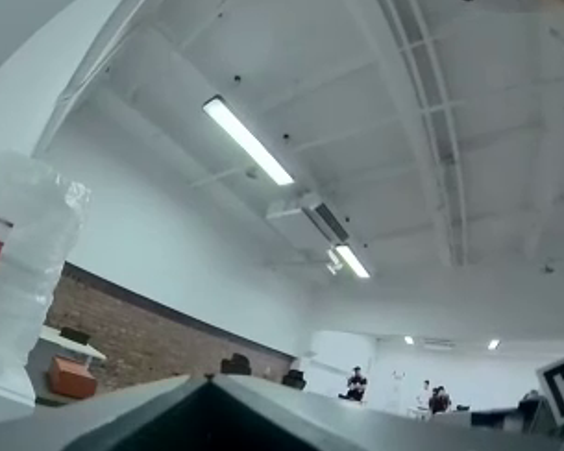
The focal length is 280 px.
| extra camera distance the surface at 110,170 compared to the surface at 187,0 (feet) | 2.5 |
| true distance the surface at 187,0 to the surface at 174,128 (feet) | 4.4 |
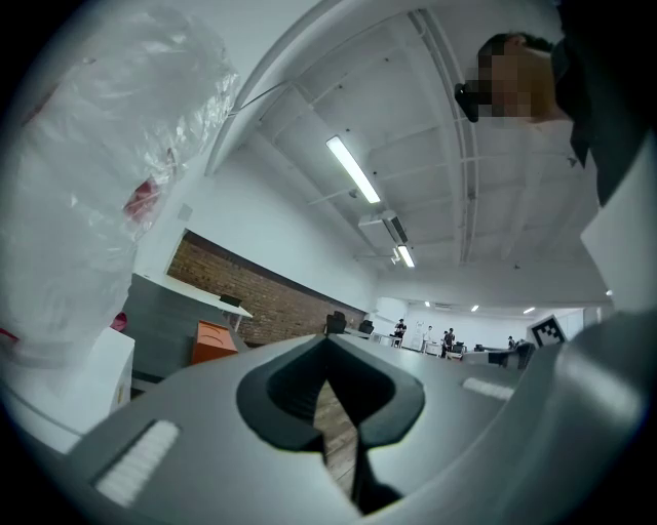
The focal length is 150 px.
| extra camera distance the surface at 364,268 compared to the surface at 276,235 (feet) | 6.8 |
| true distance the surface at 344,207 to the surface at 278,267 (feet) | 5.7 |
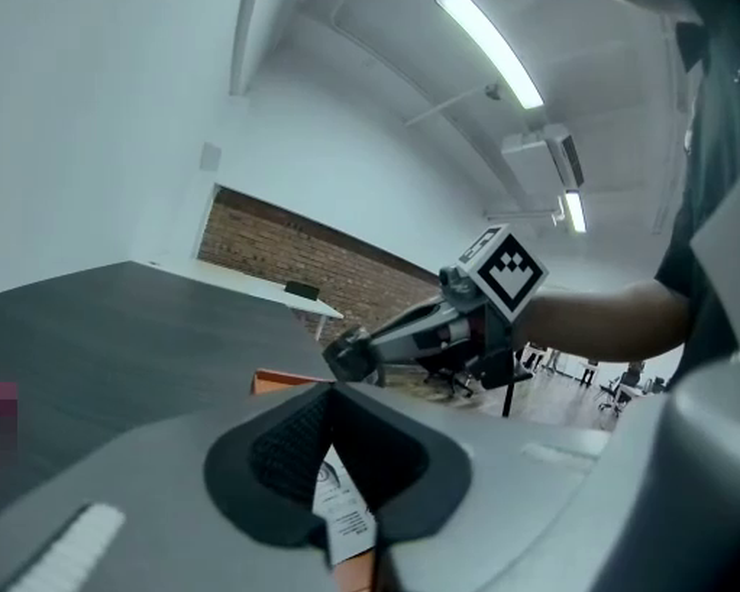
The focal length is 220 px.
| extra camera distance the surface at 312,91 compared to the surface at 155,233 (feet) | 2.2 |
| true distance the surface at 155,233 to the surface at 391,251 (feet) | 6.8 |
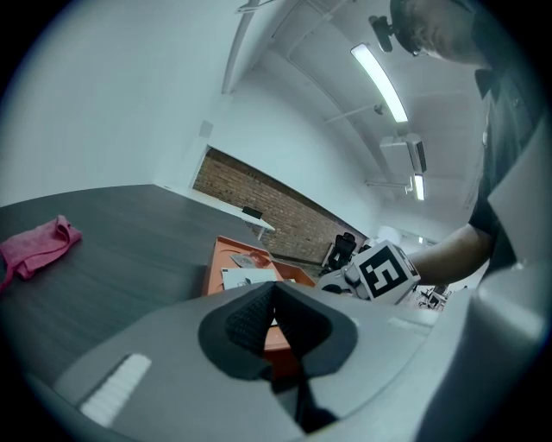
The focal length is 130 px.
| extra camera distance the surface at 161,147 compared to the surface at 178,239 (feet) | 1.1 |
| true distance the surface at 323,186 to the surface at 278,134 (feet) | 4.2 |
